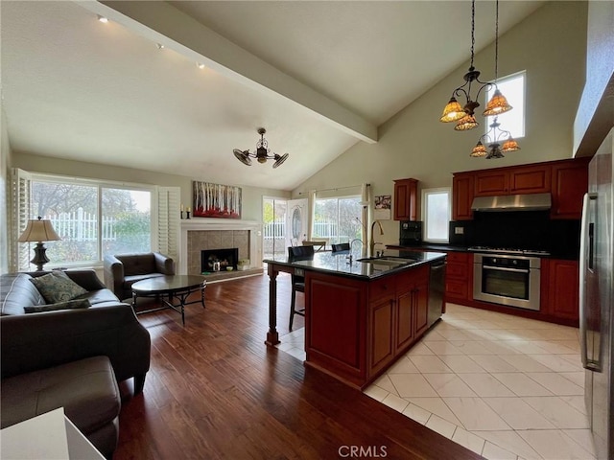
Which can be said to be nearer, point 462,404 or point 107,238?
point 462,404

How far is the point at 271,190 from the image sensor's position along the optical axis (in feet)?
24.3

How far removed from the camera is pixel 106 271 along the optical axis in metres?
4.15

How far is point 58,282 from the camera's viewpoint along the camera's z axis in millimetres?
2805

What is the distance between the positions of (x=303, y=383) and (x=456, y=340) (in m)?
1.88

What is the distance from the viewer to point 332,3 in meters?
2.79

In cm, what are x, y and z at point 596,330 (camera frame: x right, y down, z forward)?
(145, 50, 128)

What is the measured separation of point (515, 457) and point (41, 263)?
525 cm

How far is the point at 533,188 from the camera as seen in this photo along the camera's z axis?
3.79 m

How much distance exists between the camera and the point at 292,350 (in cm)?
263

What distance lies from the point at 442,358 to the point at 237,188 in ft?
18.7

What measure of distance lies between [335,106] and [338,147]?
1712mm

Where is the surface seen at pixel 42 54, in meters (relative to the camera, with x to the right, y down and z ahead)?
(-2.76, -1.84, 2.65)

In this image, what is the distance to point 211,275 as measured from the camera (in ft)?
19.1

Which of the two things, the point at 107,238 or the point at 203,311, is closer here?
the point at 203,311

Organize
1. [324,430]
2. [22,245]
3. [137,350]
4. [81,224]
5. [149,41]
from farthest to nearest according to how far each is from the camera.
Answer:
1. [81,224]
2. [22,245]
3. [149,41]
4. [137,350]
5. [324,430]

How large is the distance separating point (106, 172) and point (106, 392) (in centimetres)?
469

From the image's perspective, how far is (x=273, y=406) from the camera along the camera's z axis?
1.81 metres

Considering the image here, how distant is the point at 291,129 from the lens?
5031mm

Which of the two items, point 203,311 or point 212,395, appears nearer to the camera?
point 212,395

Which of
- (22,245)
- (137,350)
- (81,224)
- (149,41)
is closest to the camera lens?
(137,350)

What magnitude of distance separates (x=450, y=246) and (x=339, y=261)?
2873 mm

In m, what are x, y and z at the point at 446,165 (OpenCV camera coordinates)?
(2.65, -1.23, 4.82)
